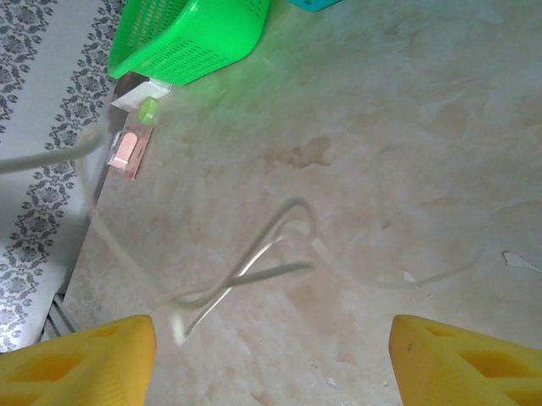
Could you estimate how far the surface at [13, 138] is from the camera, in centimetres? 59.8cm
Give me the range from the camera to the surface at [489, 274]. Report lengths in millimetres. 164mm
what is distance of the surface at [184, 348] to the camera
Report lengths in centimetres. 31.9cm
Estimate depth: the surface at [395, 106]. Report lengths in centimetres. 23.1cm
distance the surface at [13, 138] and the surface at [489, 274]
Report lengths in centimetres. 73.8cm
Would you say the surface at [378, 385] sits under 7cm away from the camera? nope
